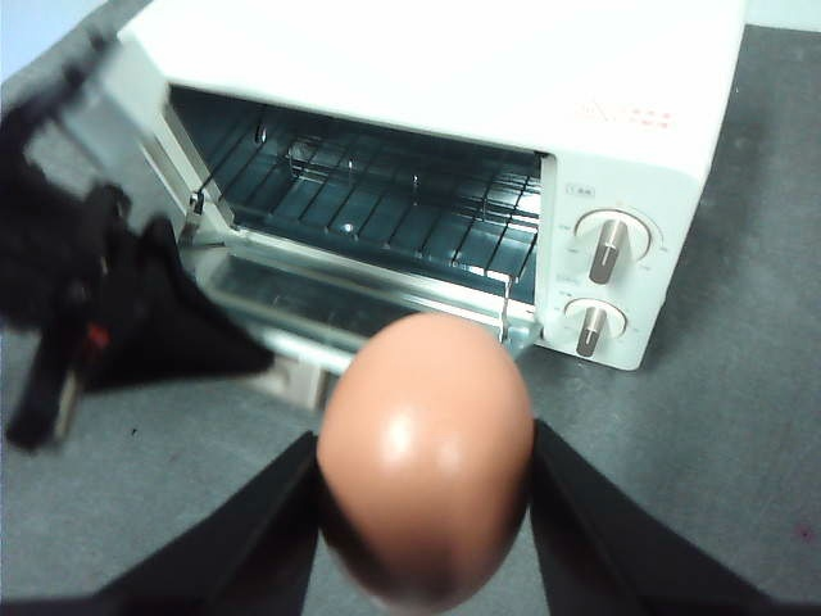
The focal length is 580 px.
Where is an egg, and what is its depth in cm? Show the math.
Position in the image: (426, 435)
Opposite edges: (318, 449), (527, 474)
Apparent size = sqrt((527 - 318)**2 + (474 - 449)**2) = 210 px
Real size ~ 3.8 cm
Depth = focal length * real size / apparent size = 580 * 3.8 / 210 = 10.5 cm
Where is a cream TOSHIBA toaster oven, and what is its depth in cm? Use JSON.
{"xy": [594, 99], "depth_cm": 27.4}
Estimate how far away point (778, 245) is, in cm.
46.4
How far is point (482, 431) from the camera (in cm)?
10.0
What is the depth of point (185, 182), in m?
0.44
